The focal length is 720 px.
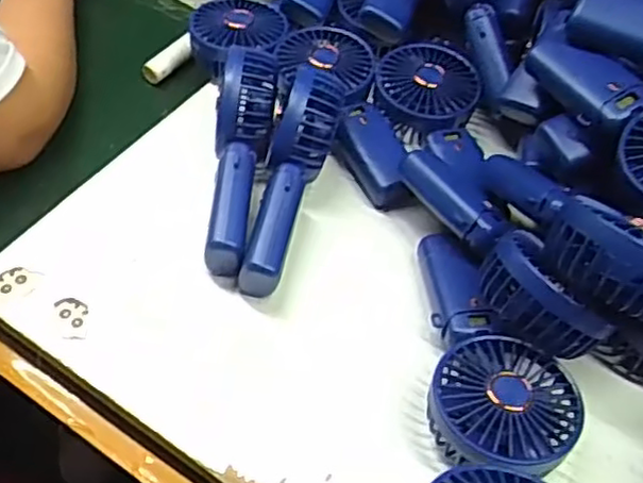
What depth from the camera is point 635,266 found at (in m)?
0.393

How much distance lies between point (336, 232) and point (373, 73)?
157 mm

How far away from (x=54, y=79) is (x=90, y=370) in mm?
274

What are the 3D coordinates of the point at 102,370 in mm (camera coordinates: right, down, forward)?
(-145, 85, 465)

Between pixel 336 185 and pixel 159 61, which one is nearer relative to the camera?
pixel 336 185

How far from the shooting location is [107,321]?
19.21 inches

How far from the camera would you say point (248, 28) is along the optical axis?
647 mm

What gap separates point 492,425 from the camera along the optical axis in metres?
0.414

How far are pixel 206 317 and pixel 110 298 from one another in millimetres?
70

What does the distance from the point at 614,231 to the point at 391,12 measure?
32.7cm

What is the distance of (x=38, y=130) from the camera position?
59.1cm

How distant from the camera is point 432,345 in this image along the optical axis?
0.483 meters

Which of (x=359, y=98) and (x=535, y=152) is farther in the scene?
(x=359, y=98)

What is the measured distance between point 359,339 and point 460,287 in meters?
0.077

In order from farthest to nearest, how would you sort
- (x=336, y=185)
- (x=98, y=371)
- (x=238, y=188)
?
1. (x=336, y=185)
2. (x=238, y=188)
3. (x=98, y=371)

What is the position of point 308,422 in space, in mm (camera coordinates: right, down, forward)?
(-9, 116, 454)

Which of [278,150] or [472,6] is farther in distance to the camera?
[472,6]

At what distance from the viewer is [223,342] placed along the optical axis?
0.486 m

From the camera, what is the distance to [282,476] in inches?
16.79

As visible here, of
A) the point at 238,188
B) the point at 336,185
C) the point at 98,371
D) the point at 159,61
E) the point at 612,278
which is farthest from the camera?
the point at 159,61

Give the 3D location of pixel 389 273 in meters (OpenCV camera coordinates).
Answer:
(0.049, 0.024, 0.522)

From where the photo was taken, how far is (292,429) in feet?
1.475

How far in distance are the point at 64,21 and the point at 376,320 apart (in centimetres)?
42.1
